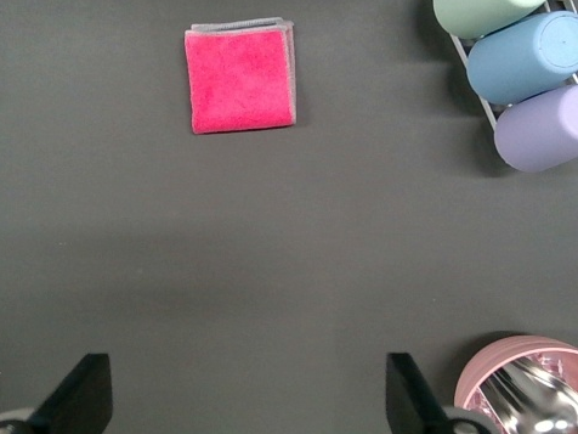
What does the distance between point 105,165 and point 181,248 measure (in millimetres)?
139

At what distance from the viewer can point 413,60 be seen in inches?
21.31

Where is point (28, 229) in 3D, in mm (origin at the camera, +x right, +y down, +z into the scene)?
(-335, 16, 590)

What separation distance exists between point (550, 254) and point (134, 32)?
1.886ft

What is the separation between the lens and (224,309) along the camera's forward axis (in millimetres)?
617

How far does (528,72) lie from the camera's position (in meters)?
0.419

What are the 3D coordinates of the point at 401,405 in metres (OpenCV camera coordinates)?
(0.031, 0.052, 0.131)

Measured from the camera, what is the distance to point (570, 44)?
39.4 cm

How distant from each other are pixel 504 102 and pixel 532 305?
27.9 centimetres

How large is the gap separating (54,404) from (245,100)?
452 millimetres

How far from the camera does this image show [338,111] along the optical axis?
55.5 centimetres

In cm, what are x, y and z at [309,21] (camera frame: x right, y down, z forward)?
(2.3, -22.3, 52.9)

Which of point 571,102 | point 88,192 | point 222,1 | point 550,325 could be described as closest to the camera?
point 571,102

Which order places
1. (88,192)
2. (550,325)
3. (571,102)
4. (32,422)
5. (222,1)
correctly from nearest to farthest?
(32,422) → (571,102) → (222,1) → (88,192) → (550,325)

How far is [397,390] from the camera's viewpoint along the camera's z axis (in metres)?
0.135

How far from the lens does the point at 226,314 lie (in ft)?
2.029

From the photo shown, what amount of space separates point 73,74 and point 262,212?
280 mm

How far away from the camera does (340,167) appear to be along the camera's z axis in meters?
0.571

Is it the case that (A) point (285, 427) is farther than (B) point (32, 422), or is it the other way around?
(A) point (285, 427)

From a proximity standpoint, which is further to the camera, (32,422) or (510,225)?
(510,225)

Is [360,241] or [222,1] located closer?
[222,1]

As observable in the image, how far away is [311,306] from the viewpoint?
0.616 meters

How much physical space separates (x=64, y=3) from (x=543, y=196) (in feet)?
2.012
